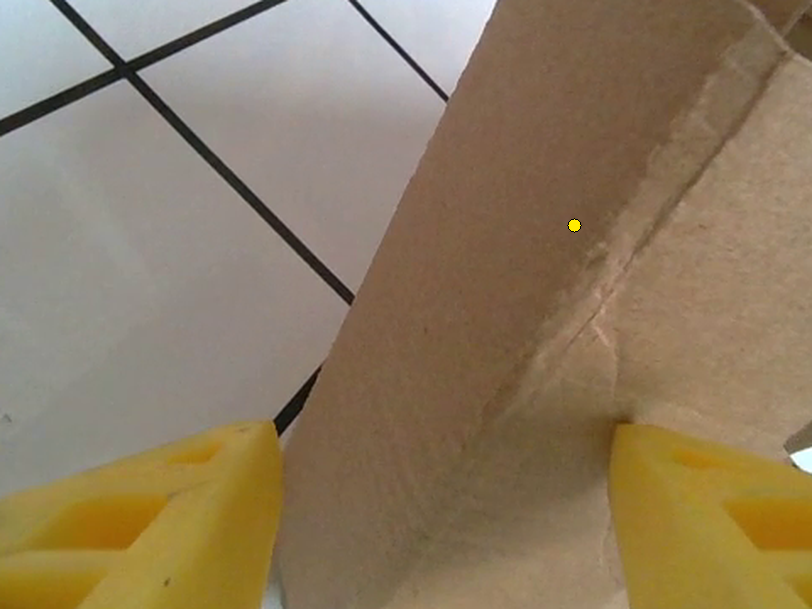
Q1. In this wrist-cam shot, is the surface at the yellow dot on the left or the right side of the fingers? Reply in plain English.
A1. To reach the surface at the yellow dot, the hand has to go right.

